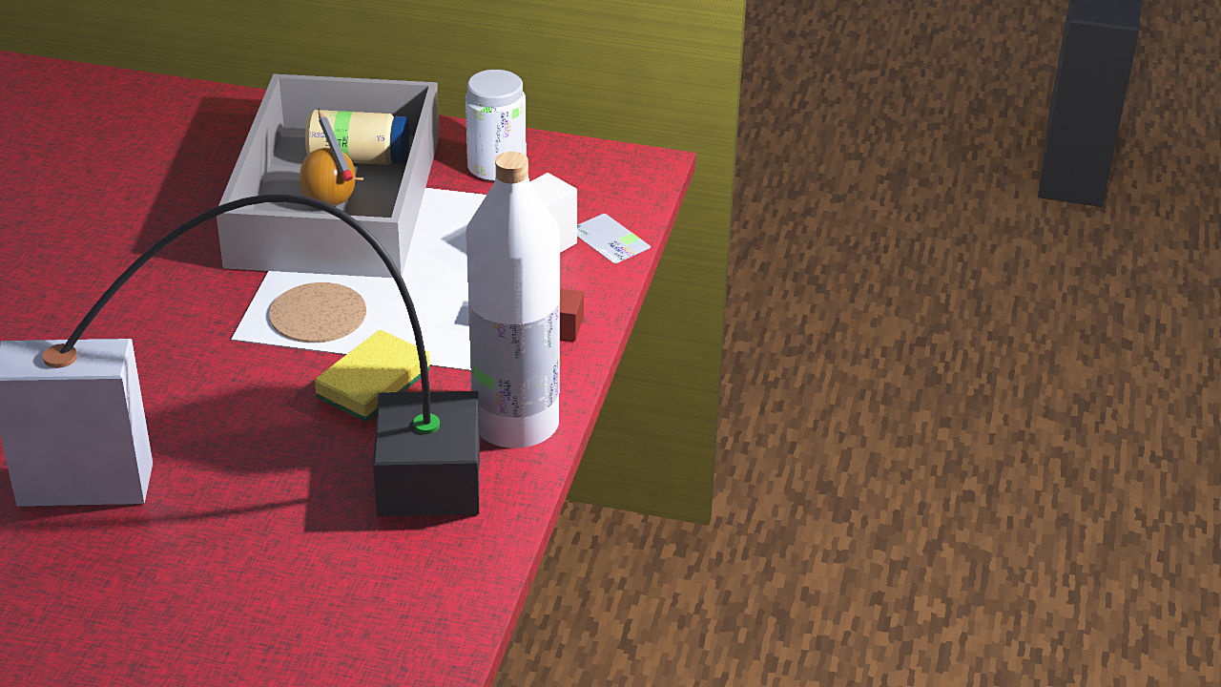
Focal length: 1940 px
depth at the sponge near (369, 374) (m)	1.98
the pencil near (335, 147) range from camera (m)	2.21
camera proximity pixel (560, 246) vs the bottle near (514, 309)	bottle near (514, 309)
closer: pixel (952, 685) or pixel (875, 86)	pixel (952, 685)
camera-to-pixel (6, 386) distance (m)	1.76
